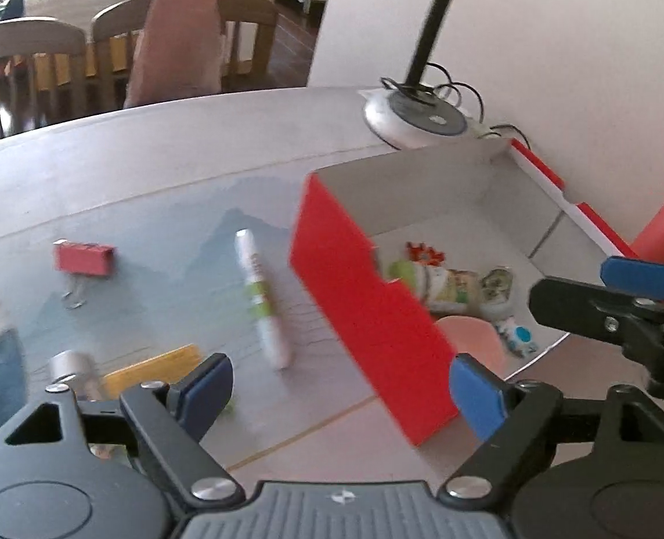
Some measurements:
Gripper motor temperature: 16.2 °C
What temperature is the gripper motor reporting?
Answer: The gripper motor is reporting 16.2 °C.
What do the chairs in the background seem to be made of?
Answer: The chairs seem to be made of wood.
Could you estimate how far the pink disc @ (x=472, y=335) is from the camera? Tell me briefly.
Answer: The range from the camera to the pink disc @ (x=472, y=335) is 0.351 m.
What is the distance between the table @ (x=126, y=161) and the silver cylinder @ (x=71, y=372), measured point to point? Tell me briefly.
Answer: Measured point to point, the table @ (x=126, y=161) and the silver cylinder @ (x=71, y=372) are 0.275 m apart.
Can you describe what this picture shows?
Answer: A robot gripper is over a table with a red and white open box holding small items, a white marker-like stick, a red binder clip and a few other objects, with a lamp base and chairs behind.
